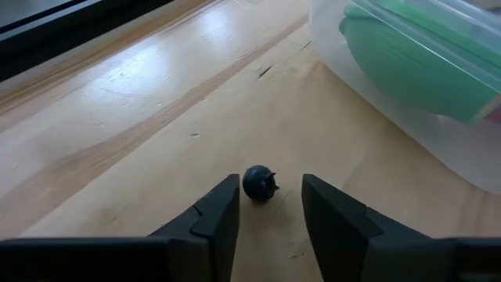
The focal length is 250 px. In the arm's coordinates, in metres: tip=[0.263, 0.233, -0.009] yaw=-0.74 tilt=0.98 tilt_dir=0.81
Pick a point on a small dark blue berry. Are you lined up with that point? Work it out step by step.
Small dark blue berry: pixel (260, 184)
Going straight down, the gripper lands at: (275, 189)
Offset right in the image: about -0.006 m
Offset up in the image: about 0.001 m
Image right, in the arm's axes = (cos(yaw), sin(yaw)) = (cos(-0.74), sin(-0.74)) = (0.738, -0.674)
Image up, in the arm's axes = (-sin(yaw), cos(yaw)) = (0.674, 0.738)
Move = offset right * image right + offset up * image up = -0.006 * (0.738, -0.674) + 0.001 * (0.674, 0.738) = (-0.004, 0.005) m
New position = tip + move = (0.263, 0.233) + (-0.004, 0.005) = (0.259, 0.238) m
Length of the move = sqrt((-0.004)^2 + 0.005^2) = 0.006 m
Lined up (within 0.02 m)? 0.006 < 0.02, so yes
